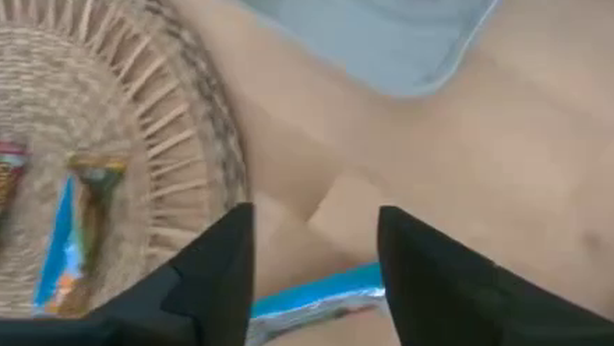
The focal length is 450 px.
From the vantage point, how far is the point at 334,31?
10.32 inches

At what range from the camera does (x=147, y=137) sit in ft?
0.98

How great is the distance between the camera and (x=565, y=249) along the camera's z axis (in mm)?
249

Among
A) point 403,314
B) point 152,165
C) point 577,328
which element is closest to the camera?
point 577,328

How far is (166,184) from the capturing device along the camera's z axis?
29.8cm

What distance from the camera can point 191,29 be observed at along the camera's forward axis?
288 mm

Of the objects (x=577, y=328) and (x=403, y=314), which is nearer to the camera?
(x=577, y=328)

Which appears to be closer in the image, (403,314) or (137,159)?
(403,314)

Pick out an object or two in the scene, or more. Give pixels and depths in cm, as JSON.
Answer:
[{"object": "blue bar", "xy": [313, 303], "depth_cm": 25.6}, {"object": "grey bin", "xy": [363, 7], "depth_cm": 25.7}]

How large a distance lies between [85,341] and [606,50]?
0.902ft

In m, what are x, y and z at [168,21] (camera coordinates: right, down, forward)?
(-0.092, -0.100, 0.285)

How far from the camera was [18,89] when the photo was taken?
31.9 cm

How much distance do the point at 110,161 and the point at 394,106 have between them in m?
0.19

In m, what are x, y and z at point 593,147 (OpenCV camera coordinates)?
(0.149, -0.014, 0.242)

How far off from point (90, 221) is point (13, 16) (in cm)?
17.0

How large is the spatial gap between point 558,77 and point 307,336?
20.7 cm

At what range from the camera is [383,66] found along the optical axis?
0.846 feet

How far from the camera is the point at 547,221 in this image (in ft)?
0.82
